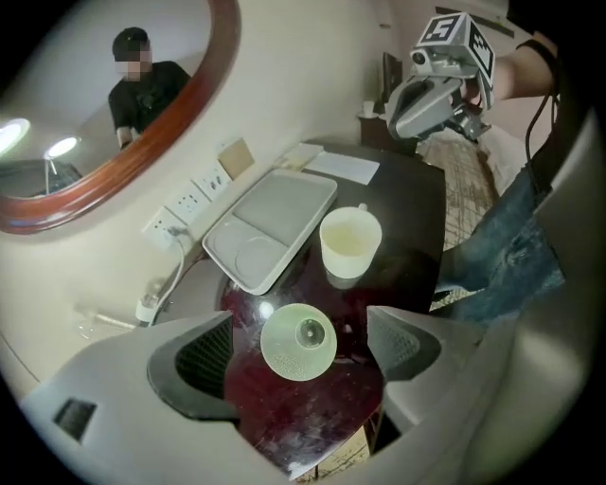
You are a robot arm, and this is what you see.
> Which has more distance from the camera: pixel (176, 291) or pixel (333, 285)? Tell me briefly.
That would be pixel (176, 291).
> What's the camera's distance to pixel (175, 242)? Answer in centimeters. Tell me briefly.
Roughly 32.7 centimetres from the viewpoint.
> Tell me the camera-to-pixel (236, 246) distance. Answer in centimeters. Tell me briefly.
30.4 centimetres, roughly.
